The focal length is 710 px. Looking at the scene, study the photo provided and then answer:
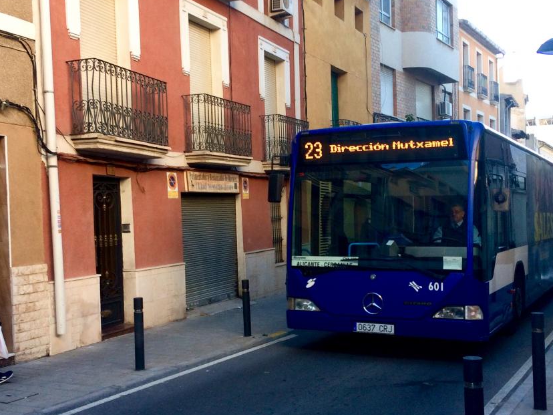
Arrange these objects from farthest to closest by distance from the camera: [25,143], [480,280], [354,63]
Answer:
1. [354,63]
2. [25,143]
3. [480,280]

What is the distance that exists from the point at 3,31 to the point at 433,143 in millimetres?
5826

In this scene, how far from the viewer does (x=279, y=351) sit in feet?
32.7

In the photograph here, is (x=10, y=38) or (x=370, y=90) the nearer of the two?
(x=10, y=38)

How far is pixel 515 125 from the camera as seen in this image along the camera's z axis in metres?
48.5

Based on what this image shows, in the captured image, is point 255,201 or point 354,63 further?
point 354,63

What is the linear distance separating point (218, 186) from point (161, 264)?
2.53 metres

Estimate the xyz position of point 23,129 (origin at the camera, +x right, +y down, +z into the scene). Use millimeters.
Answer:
(-3455, -1067, 9723)

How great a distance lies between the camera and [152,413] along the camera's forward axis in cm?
681

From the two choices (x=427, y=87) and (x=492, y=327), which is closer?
(x=492, y=327)

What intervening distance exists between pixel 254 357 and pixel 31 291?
3.17m

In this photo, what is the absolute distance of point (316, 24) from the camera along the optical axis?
1967 centimetres

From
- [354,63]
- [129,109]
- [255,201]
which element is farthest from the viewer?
[354,63]

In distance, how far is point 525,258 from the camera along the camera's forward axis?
11.3 metres

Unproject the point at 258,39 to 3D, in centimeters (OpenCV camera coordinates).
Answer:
(-41, -393, 1663)

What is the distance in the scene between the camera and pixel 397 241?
338 inches

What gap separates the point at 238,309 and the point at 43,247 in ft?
17.5

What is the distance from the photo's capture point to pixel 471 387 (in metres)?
4.35

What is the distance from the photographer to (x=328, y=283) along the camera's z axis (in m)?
8.97

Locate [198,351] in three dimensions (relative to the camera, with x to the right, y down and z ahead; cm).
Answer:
(-111, 203, 996)

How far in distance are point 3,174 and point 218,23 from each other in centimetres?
694

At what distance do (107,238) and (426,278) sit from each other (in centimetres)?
574

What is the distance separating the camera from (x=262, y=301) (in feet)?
51.3
